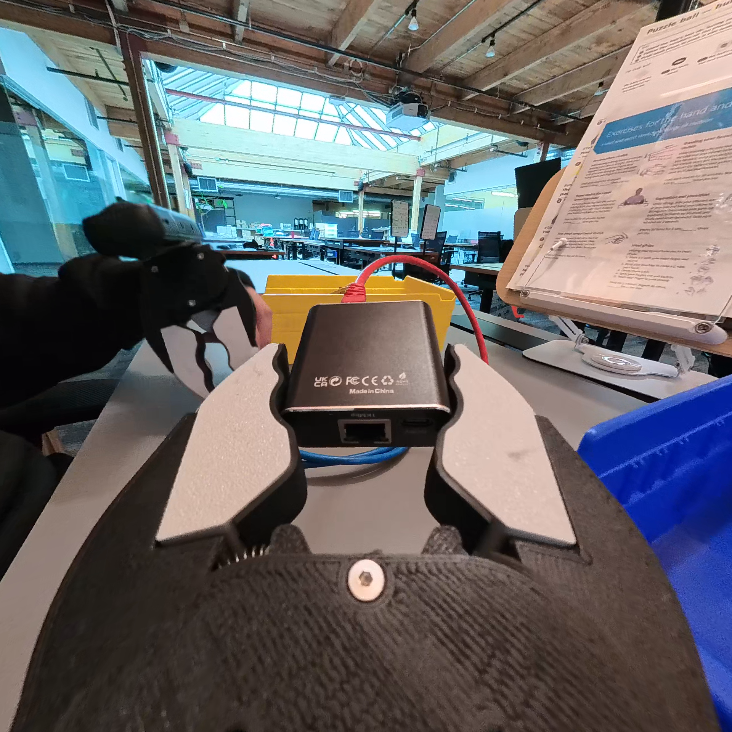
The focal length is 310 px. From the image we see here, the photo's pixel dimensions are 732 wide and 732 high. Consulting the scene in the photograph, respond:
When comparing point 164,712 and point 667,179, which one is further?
point 667,179

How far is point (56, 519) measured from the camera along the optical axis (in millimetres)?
197

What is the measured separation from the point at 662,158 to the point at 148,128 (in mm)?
5507

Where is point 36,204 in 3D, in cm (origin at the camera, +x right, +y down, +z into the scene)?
(-425.4, -208.2, 395.9)

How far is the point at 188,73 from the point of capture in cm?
470.1

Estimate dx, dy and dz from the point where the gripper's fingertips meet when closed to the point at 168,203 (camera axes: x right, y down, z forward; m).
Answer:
(-2.946, -2.426, 4.441)

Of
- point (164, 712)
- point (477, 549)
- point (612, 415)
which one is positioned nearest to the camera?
point (164, 712)

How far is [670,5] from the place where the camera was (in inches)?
23.32

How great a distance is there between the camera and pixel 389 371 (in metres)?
0.101

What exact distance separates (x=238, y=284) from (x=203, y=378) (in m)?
0.091

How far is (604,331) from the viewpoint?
1556mm

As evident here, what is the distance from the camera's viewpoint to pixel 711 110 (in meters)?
0.359

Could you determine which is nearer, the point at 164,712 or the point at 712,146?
the point at 164,712

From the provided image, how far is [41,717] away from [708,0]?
625.0 cm

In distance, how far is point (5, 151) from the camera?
3.694 meters

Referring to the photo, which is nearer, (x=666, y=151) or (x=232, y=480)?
(x=232, y=480)

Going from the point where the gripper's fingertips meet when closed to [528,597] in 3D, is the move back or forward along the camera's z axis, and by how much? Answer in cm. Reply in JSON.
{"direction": "back", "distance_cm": 9.6}

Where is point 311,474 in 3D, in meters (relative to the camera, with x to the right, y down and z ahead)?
(-0.043, 0.085, 0.242)

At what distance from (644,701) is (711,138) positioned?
0.565 metres

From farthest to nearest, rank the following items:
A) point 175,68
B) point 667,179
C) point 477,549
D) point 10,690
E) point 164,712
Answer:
point 175,68
point 667,179
point 10,690
point 477,549
point 164,712

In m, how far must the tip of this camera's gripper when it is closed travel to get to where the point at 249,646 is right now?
0.113

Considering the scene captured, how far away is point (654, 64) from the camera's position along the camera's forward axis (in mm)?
433

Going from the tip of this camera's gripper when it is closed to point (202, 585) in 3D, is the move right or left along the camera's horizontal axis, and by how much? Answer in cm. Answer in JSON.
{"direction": "left", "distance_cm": 2.7}

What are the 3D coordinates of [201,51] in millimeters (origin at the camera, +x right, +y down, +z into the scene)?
(-2115, -4041, 3948)

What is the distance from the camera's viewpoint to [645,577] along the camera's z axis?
5.4 centimetres

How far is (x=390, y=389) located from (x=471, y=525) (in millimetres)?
43

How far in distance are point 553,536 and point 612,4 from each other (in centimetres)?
590.8
